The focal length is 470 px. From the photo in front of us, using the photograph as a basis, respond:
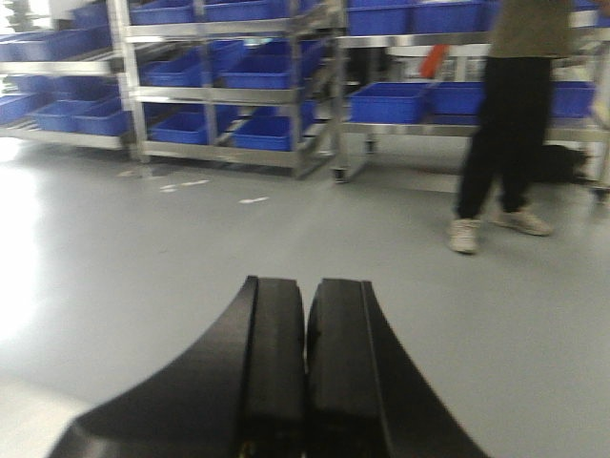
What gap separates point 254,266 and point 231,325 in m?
1.909

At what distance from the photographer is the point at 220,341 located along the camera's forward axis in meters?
0.090

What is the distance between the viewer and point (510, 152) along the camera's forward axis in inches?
78.91

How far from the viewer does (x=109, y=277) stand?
1.974m

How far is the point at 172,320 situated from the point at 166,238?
67.0 centimetres

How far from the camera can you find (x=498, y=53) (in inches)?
70.40

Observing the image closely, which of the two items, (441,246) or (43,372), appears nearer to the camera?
(43,372)

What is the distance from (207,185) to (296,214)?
744 mm

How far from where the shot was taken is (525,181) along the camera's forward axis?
2.091 meters

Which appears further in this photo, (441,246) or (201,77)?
(201,77)

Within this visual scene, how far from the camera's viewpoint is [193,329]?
1.621 m

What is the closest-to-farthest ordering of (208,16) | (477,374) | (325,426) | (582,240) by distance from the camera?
(325,426), (477,374), (582,240), (208,16)

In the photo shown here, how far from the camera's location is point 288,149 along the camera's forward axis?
115.02 inches

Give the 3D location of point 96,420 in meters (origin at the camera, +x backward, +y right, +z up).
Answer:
(-0.065, -0.027, -0.029)

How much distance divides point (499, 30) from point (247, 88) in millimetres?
1535

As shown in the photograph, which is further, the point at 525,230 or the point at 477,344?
the point at 525,230

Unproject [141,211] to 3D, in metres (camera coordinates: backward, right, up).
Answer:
(-2.604, -0.842, -0.027)

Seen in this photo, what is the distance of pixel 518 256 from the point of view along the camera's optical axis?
1.960 meters

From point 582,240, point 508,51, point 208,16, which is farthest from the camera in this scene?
point 208,16

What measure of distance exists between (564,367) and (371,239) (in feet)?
3.109

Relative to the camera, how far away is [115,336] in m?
1.609

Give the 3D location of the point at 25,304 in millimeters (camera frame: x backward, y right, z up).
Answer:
(-1816, -1028, -376)

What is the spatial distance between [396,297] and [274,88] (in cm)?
157.1
